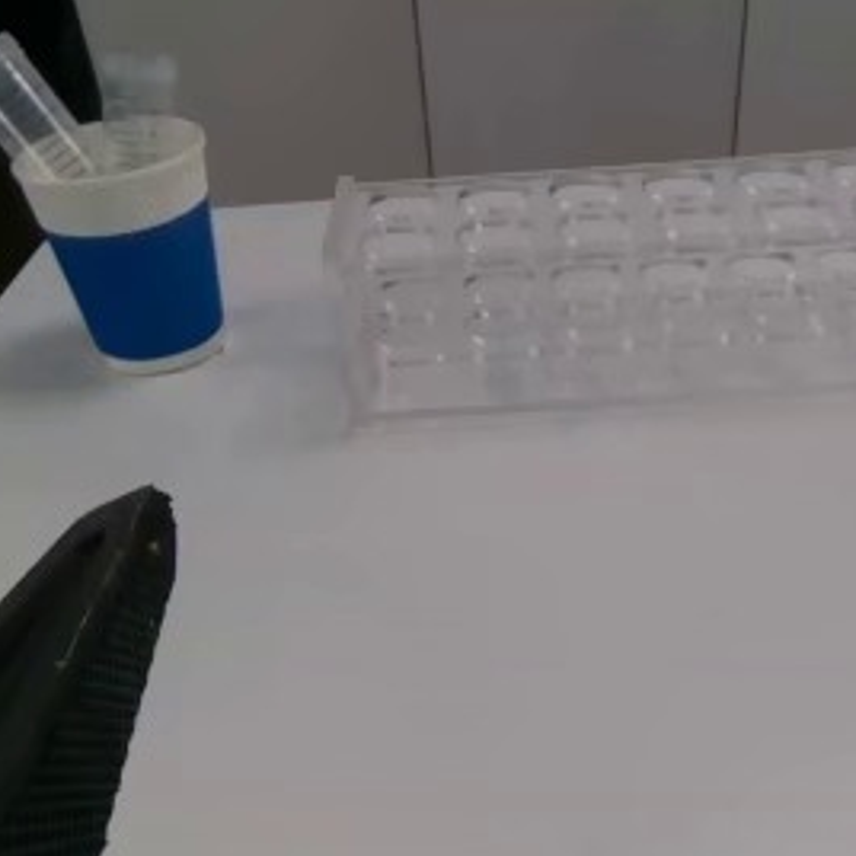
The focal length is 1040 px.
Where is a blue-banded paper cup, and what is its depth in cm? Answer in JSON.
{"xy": [122, 218], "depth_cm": 40.7}
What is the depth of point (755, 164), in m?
0.418
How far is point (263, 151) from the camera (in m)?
1.242
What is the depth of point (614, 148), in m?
1.343
